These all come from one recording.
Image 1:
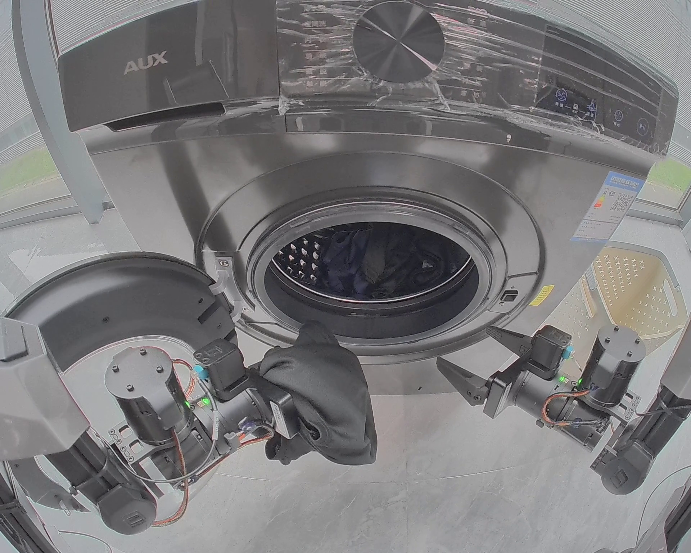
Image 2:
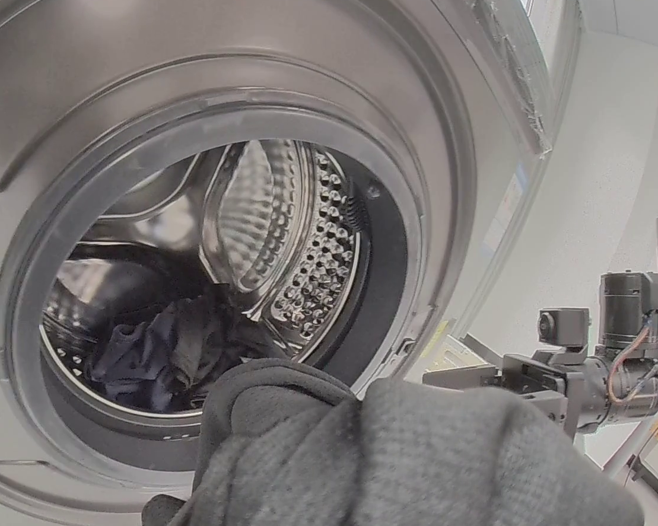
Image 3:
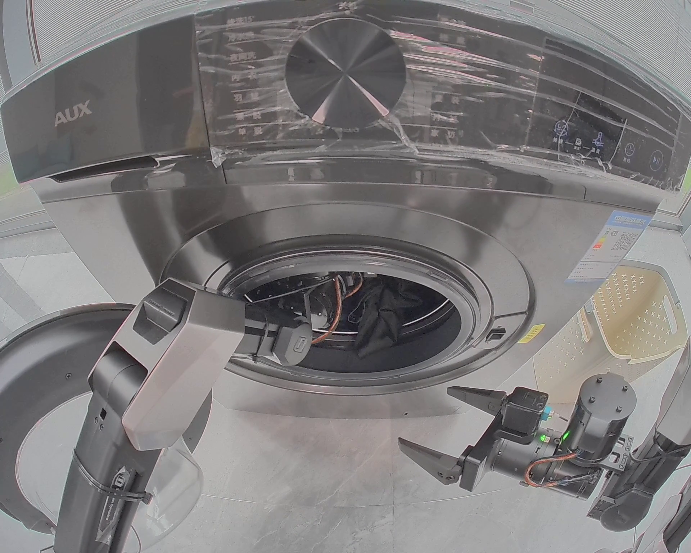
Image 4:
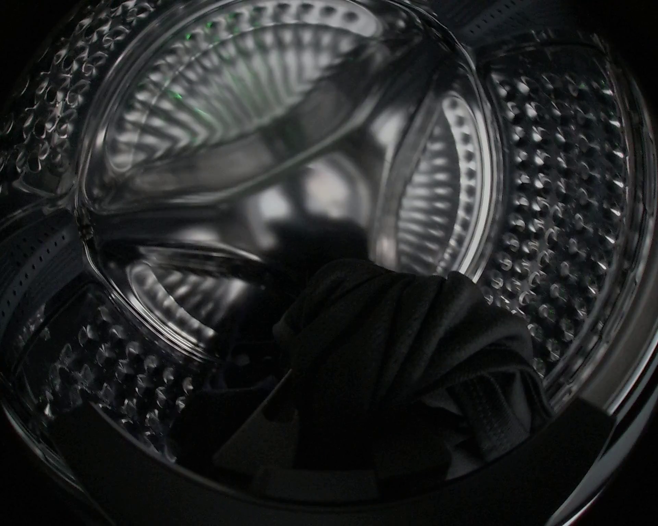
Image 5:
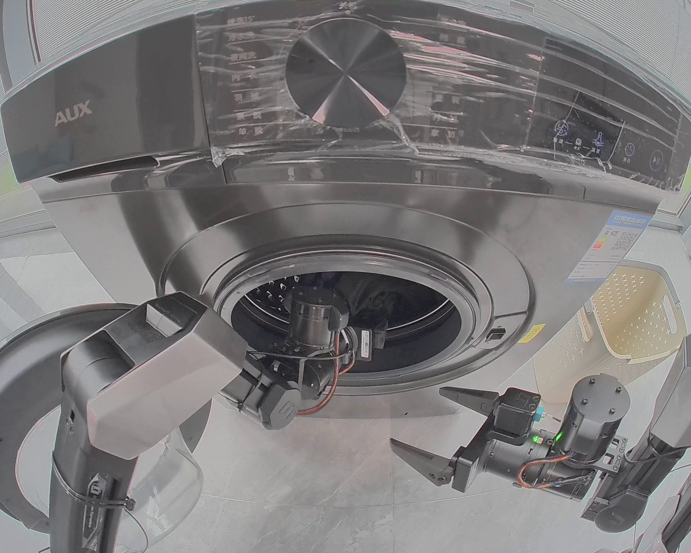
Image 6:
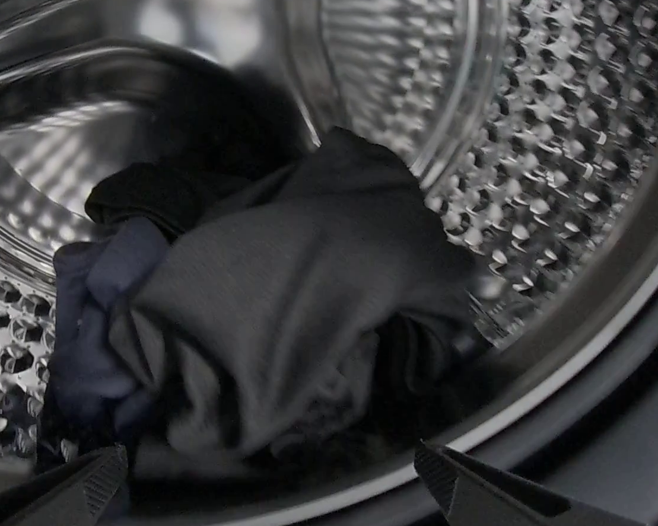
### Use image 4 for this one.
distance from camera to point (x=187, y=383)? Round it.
16 cm

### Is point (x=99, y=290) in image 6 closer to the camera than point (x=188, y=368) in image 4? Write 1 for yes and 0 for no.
1

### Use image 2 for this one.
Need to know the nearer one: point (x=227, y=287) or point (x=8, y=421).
point (x=8, y=421)

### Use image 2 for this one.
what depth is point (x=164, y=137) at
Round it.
11 cm

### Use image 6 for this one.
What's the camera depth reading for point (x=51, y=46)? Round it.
12 cm

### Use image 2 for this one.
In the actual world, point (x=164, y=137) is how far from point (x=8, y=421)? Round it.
17 cm

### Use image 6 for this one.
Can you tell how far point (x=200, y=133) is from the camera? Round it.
19 cm

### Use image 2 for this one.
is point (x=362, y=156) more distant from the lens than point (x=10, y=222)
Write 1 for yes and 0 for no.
1

